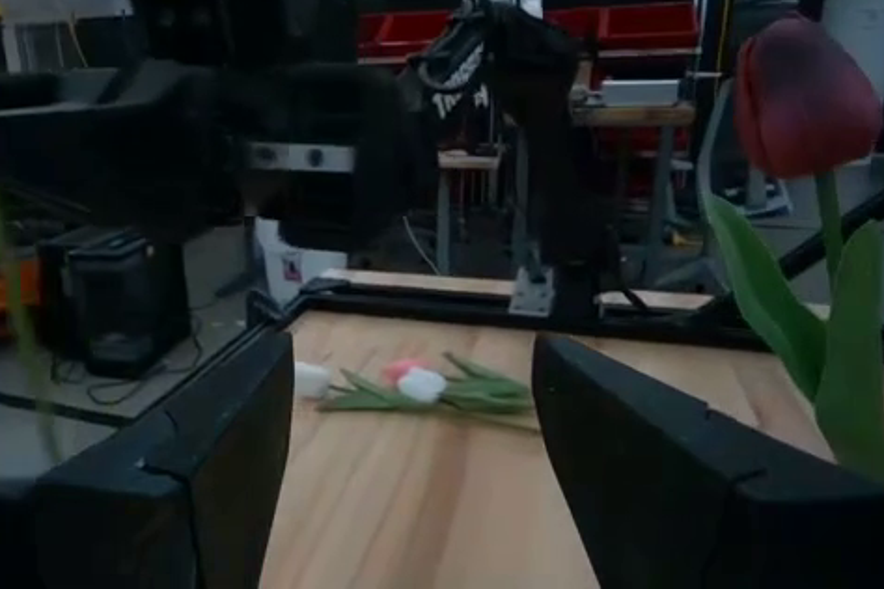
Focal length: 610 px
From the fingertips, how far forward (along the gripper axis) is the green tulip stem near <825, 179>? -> Looks like 0.075 m.
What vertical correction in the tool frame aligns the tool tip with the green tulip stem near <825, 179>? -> You need 0.018 m up.
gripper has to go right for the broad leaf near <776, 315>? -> yes
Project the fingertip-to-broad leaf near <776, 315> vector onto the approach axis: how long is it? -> Estimated 0.076 m.
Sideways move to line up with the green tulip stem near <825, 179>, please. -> Estimate: 0.123 m right.
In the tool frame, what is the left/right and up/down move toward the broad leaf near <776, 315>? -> Move 0.120 m right and 0.027 m down.
